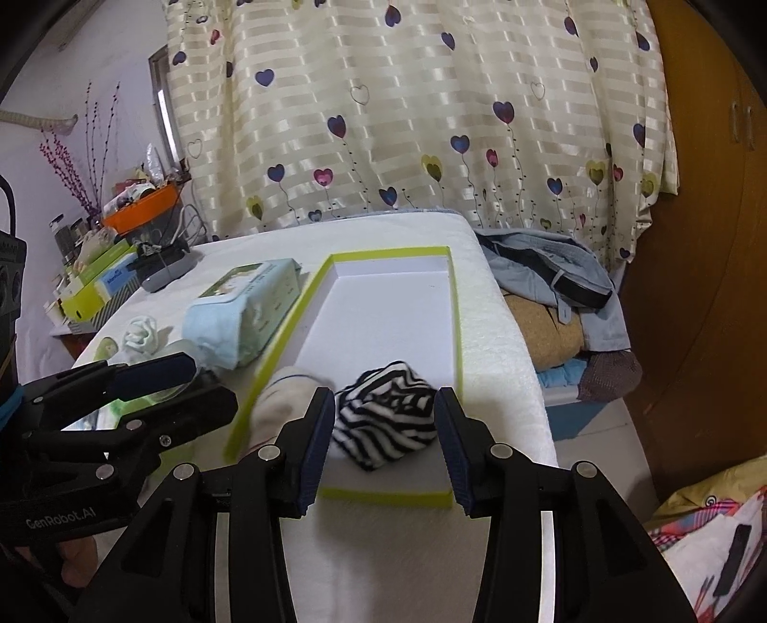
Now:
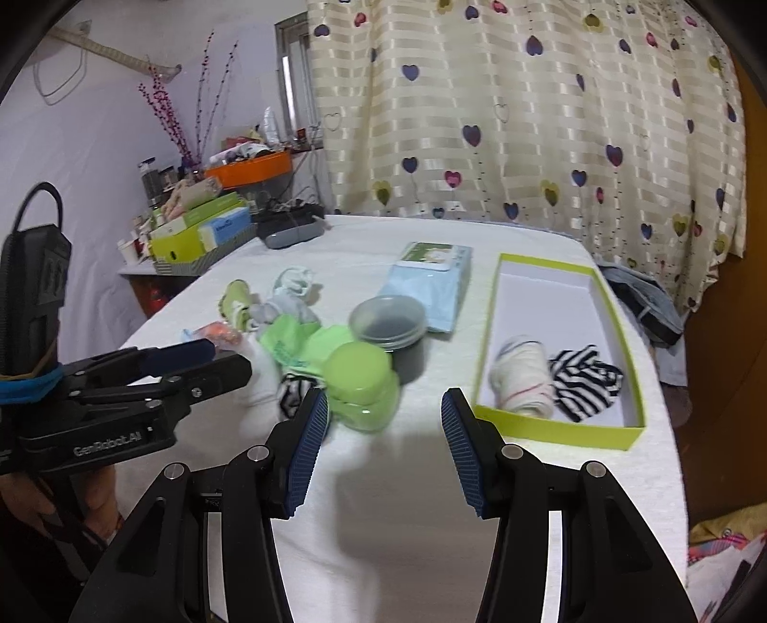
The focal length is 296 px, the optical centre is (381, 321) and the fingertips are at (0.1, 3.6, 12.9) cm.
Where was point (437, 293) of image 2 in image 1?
[223, 328]
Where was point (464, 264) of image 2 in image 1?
[266, 284]
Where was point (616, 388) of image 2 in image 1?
[428, 421]
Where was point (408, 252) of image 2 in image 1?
[213, 284]
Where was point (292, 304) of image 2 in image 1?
[126, 359]
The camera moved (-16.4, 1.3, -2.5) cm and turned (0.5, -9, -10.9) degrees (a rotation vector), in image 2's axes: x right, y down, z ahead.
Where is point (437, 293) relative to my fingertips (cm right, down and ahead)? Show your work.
In image 1: (223, 328)
Lens distortion: too large to triangulate
Depth: about 29.6 cm
Right of the camera = (x - centre x) * depth / focal length = (437 - 381) * 29.6 / 296 = 5.6 cm
Down from the camera = (y - centre y) * depth / focal length = (293 - 321) * 29.6 / 296 = -2.8 cm
Offset = (right, down, depth) - fingertips = (5.6, -2.8, 29.6) - (0.1, 3.6, 12.9) = (5.5, -6.4, 16.7) cm
Would the fingertips close on that exact spot? no
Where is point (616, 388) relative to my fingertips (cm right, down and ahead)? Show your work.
In image 1: (428, 421)
Lens distortion: too large to triangulate
Depth: about 19.6 cm
Right of the camera: about 20.9 cm
Down from the camera: about 6.0 cm
Offset = (right, down, depth) - fingertips = (20.9, 6.0, 19.6) - (0.1, 3.6, 12.9) = (20.8, 2.4, 6.7) cm
Would the fingertips close on that exact spot? no
